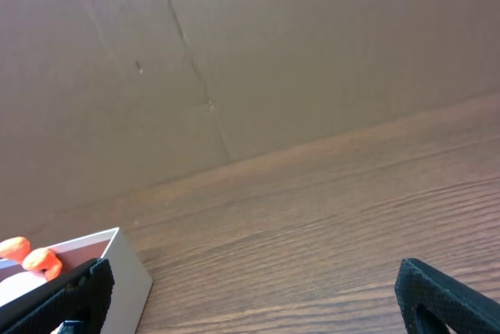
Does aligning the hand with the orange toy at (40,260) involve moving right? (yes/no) no
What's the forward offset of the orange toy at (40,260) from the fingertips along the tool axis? Around 19.0 centimeters forward.
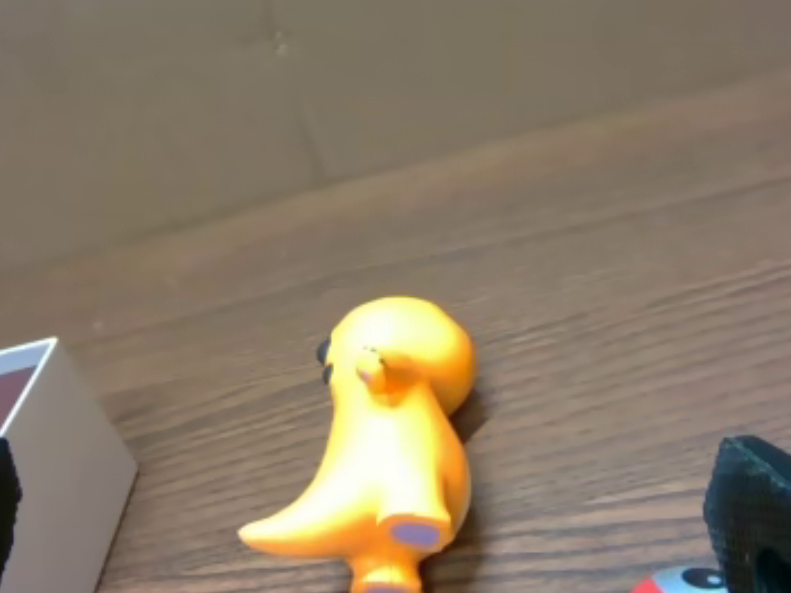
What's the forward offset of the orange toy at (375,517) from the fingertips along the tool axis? Around 11.7 centimeters forward.
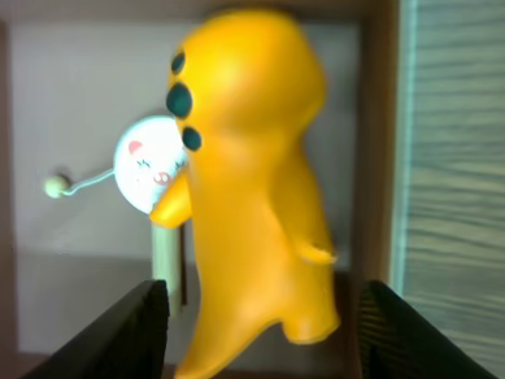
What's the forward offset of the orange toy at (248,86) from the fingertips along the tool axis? Around 8.0 centimeters forward.
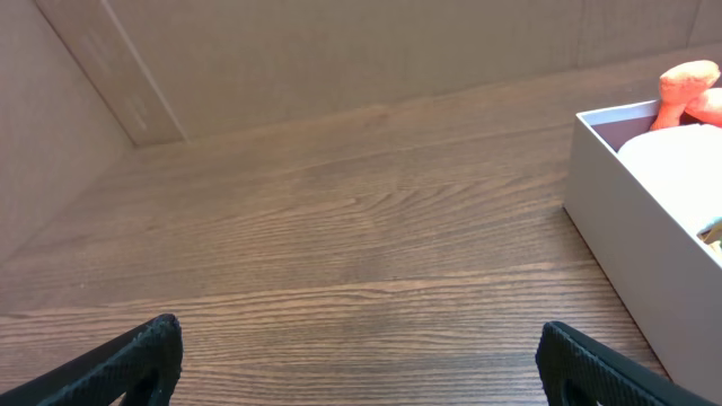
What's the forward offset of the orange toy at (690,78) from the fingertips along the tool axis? Around 17.9 centimeters forward.
